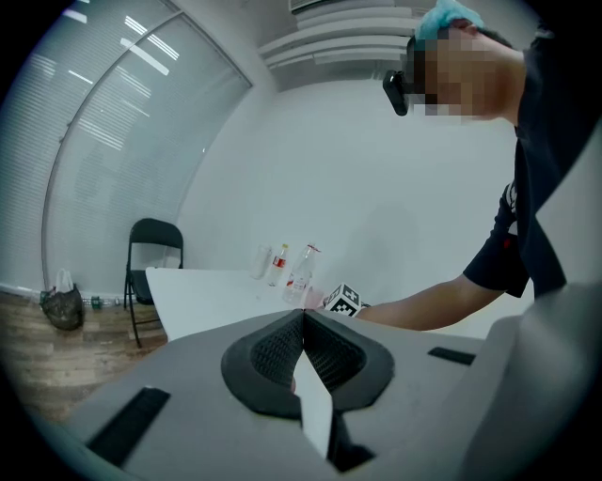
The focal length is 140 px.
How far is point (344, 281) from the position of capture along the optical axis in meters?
0.65

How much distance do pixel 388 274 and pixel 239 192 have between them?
1.10 metres

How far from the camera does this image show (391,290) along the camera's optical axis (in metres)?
0.56

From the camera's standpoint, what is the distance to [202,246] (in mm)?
1053

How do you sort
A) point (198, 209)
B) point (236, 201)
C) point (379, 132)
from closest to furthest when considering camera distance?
point (379, 132) → point (236, 201) → point (198, 209)

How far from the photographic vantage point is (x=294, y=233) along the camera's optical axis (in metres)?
0.80

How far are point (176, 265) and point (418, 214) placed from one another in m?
1.75

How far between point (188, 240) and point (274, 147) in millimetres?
1105

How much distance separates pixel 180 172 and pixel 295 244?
1158 mm

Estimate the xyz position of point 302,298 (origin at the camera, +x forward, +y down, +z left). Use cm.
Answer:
(68.2, 29.6, -0.5)

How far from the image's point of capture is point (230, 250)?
95.0 centimetres

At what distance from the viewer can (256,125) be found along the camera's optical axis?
1120mm

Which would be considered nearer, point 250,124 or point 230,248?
point 230,248

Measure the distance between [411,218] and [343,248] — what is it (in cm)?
36.3

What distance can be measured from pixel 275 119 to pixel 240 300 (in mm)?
1419

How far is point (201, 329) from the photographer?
0.28 m

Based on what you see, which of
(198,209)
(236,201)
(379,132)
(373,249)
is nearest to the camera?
(373,249)

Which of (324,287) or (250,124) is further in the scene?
(250,124)

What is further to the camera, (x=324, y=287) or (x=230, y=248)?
(x=230, y=248)

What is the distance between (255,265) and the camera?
2.548 feet

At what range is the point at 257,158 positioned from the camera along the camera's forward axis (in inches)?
39.96

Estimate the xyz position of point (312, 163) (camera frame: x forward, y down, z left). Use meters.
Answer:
(0.838, -0.483, -0.072)

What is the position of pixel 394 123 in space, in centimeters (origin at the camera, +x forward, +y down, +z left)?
(67.2, -76.1, -60.8)
